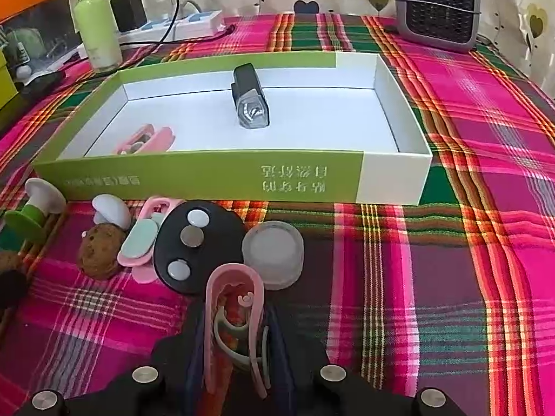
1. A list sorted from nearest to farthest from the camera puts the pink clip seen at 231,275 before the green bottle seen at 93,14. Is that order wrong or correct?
correct
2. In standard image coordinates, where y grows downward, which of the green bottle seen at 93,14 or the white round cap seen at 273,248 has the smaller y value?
the green bottle
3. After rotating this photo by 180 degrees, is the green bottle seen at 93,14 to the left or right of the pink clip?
right
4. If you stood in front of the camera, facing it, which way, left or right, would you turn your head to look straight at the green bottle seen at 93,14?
right
